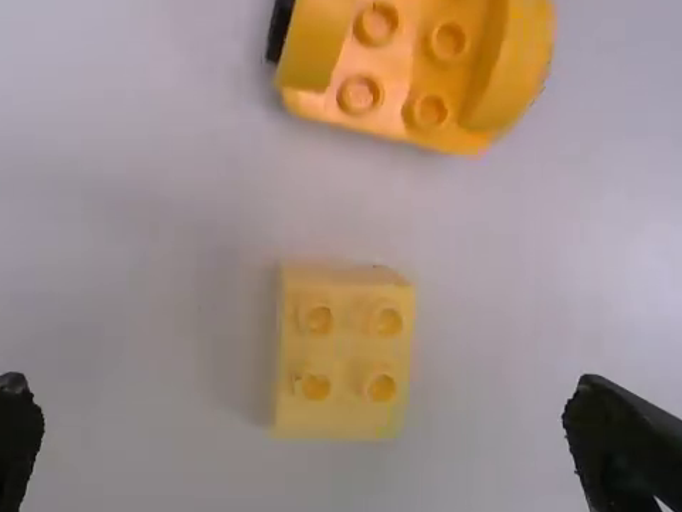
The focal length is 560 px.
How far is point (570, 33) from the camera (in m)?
0.15
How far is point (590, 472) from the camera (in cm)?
8.8
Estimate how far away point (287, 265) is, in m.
0.15
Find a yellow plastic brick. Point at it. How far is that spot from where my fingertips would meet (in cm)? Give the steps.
Where the fingertips would meet: pixel (300, 406), depth ≈ 9.5 cm
Yellow plastic brick: pixel (346, 316), depth ≈ 13.2 cm
Ahead = object depth - fingertip depth = 13.2 - 9.5 = 3.7 cm
Right of the fingertips ≈ 1.1 cm
Down from the fingertips ≈ -0.8 cm
Distance = sqrt(ahead^2 + right^2 + down^2) = sqrt(3.7^2 + 1.1^2 + (-0.8)^2) = 3.9 cm
